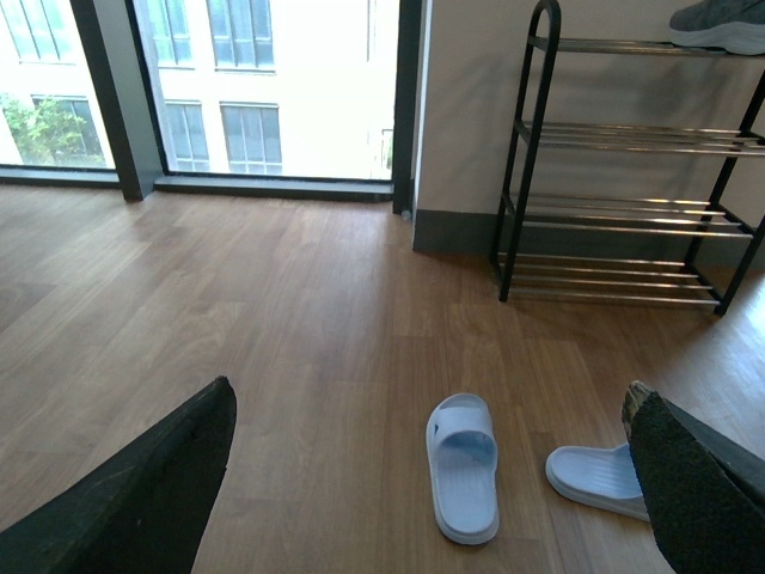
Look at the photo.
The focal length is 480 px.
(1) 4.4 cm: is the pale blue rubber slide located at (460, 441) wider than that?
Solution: yes
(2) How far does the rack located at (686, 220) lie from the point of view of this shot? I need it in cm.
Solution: about 114.5 cm
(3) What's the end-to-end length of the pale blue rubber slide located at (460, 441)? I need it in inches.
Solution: about 8.9 in
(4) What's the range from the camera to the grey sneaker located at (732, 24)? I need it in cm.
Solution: about 74.7 cm
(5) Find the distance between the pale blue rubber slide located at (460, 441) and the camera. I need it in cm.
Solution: about 69.9 cm
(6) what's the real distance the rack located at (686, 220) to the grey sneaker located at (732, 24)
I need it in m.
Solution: about 0.504 m
